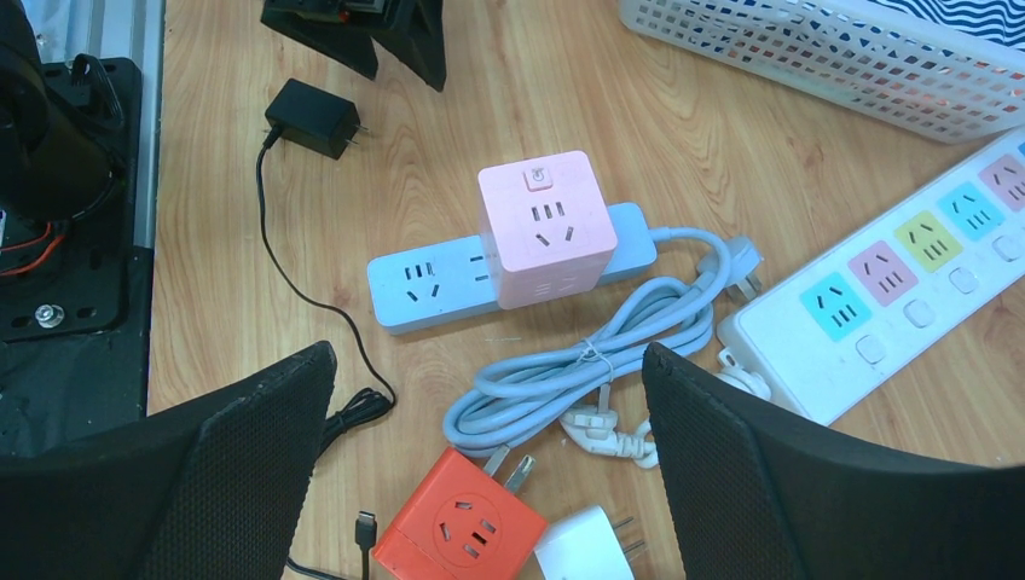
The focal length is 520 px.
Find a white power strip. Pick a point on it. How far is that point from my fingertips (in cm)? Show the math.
Where the fingertips would meet: pixel (486, 355), depth ~ 14.9 cm
White power strip: pixel (852, 317), depth ~ 31.0 cm
Forward = object depth - fingertip depth = 31.0 - 14.9 = 16.1 cm
Right of the fingertips ~ 21.3 cm
Down from the fingertips ~ -0.1 cm
Straight-line distance = sqrt(forward**2 + right**2 + down**2) = sqrt(16.1**2 + 21.3**2 + (-0.1)**2) = 26.7 cm
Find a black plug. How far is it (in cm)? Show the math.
Location: (314, 120)
Edges: (272, 102), (353, 134)
Size in the image = sqrt((353 - 272)**2 + (134 - 102)**2) = 87 px
True size ~ 5.5 cm
Distance from the camera = focal length * true size / size in the image = 520 * 5.5 / 87 = 32.9 cm
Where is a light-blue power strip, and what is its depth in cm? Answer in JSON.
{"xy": [432, 289], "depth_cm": 30.4}
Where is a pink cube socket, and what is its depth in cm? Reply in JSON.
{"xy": [545, 222], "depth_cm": 25.7}
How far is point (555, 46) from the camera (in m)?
0.403
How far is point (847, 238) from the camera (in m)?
0.330
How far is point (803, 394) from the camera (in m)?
0.293
